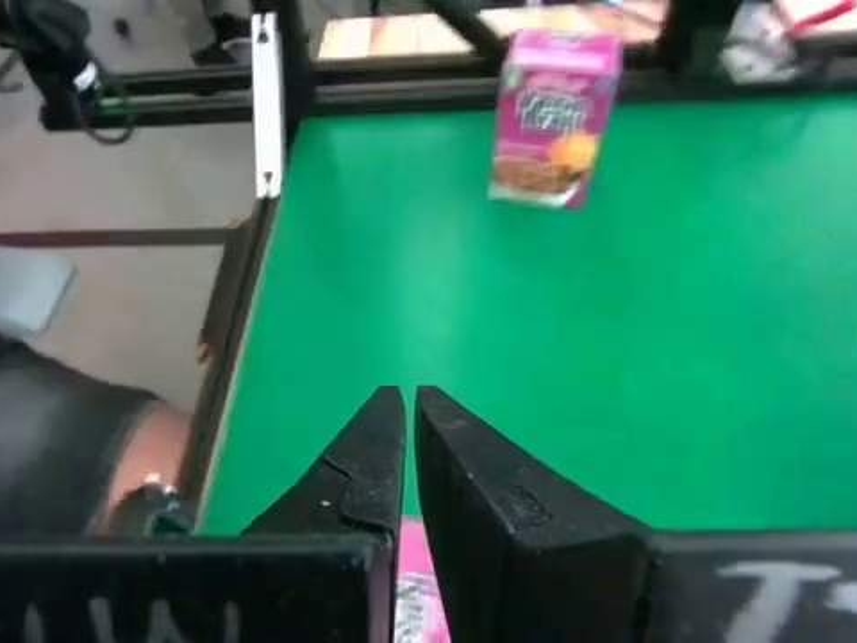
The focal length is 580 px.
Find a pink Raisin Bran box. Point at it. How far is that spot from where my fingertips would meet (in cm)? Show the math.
Where the fingertips would meet: at (420, 418), depth ≈ 10.9 cm
Pink Raisin Bran box: at (563, 65), depth ≈ 37.2 cm
Forward = object depth − fingertip depth = 37.2 − 10.9 = 26.3 cm
Right of the fingertips ≈ 11.8 cm
Down from the fingertips ≈ -18.2 cm
Distance = √(forward² + right² + down²) = √(26.3² + 11.8² + (-18.2)²) = 34.1 cm
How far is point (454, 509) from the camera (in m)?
0.076
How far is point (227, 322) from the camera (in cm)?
43.6
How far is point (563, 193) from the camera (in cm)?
45.1
